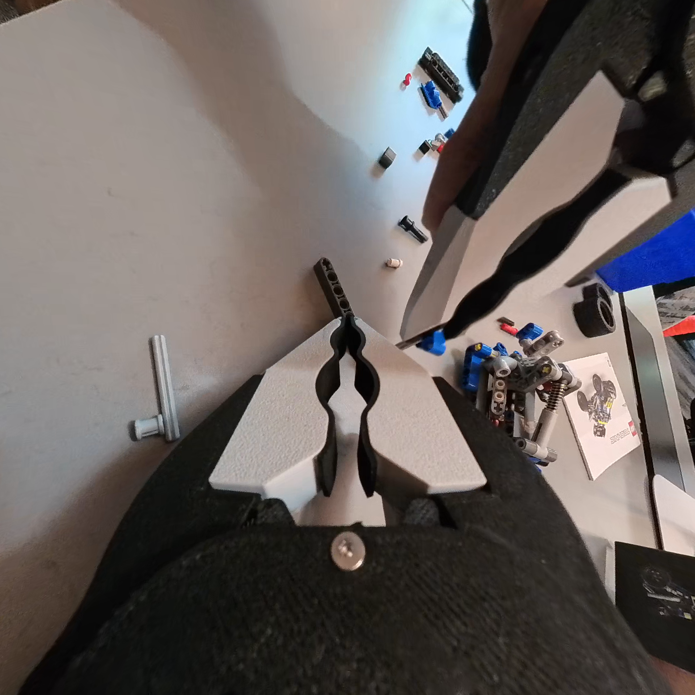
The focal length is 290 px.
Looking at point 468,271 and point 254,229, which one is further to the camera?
point 254,229

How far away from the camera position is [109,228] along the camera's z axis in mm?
115

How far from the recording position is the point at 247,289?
0.14 meters

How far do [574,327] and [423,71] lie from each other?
12.40 inches

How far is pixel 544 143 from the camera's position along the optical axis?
0.264 feet

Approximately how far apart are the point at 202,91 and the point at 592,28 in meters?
0.17

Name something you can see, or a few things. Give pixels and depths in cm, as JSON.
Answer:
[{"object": "counter", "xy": [150, 188], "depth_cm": 12.7}, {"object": "black holed beam", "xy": [335, 287], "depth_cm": 15.7}]

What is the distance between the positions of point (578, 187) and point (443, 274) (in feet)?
0.15

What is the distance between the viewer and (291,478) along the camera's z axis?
66 millimetres

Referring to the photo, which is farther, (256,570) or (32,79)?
(32,79)

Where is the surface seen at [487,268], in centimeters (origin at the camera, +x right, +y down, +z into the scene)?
(5.2, -3.0, 10.9)

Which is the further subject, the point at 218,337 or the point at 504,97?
the point at 218,337

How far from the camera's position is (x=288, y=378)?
3.69 inches

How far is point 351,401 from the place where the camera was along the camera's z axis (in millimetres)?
152

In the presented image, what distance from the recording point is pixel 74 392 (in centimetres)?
9.7

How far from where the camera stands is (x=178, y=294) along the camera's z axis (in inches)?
4.80

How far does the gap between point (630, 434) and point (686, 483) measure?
175mm

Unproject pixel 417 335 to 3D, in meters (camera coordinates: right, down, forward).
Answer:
(0.034, -0.006, 0.141)
